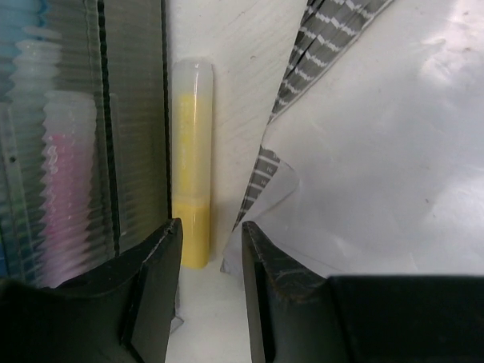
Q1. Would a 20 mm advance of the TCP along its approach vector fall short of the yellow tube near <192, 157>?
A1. Yes.

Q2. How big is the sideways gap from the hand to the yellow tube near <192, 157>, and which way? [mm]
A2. Left by 10 mm.

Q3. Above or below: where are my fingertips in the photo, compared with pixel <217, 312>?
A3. Above.

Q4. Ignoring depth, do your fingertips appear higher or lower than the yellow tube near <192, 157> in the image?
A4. Lower.

